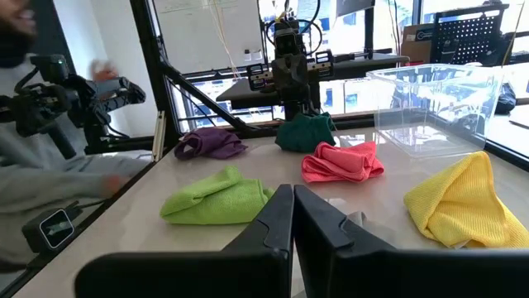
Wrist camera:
Which side of the image centre is crowded by the magenta towel near (350, 164), right or left? right
If the magenta towel near (350, 164) must leave the photo by the nearest side, which way does it travel, left or right? right
